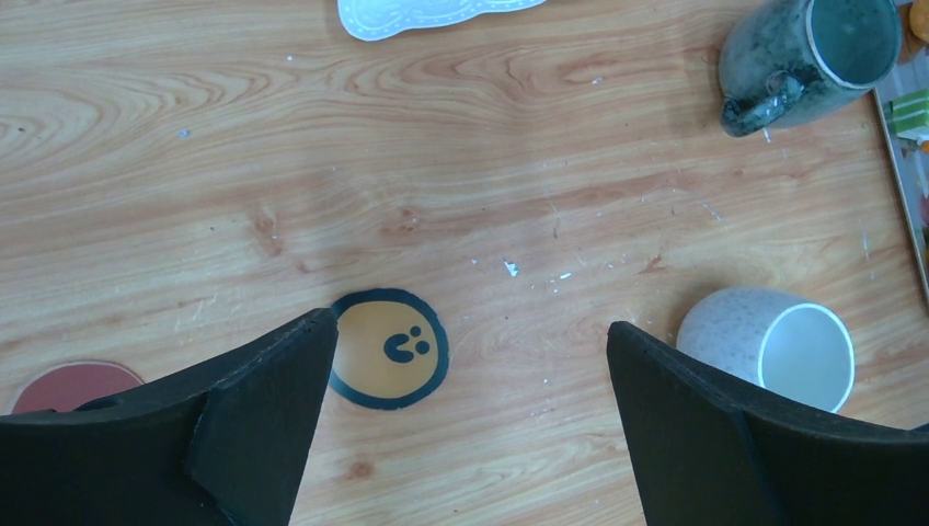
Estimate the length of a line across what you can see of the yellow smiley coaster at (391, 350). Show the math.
Physical span ≈ 8.2 cm
Opposite edges: (389, 289), (389, 409)
Span in pixels = 409 - 289 = 120 px
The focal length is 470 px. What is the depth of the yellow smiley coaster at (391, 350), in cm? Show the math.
Distance = focal length * physical span / span in pixels = 470 * 8.2 / 120 = 32.1 cm
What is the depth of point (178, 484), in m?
0.071
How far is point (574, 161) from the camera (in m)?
0.357
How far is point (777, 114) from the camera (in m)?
0.312
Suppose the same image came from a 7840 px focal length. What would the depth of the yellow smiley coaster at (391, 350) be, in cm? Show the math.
Distance = focal length * physical span / span in pixels = 7840 * 8.2 / 120 = 535.7 cm
